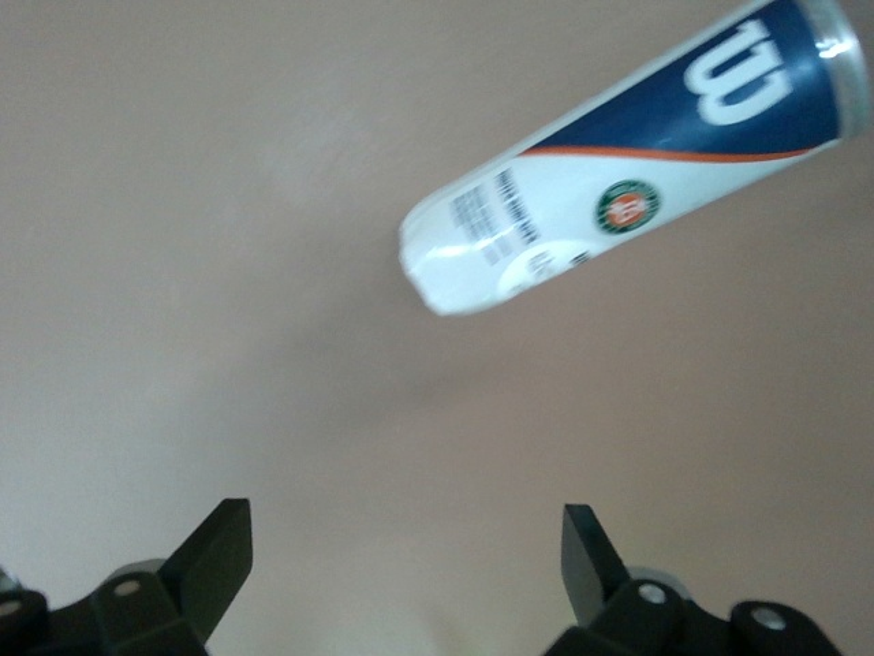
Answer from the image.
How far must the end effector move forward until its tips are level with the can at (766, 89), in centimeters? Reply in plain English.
The gripper's remaining advance to be level with the can is 5.9 centimeters.

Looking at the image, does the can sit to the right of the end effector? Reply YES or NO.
YES.

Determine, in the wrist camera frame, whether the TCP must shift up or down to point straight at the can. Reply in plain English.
To point right at the can, the image-frame shift for the gripper is up.

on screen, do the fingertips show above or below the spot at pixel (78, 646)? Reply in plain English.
In the image, the fingertips are above the spot at pixel (78, 646).

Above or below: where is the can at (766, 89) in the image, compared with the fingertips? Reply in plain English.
In the image, the can at (766, 89) is above the fingertips.

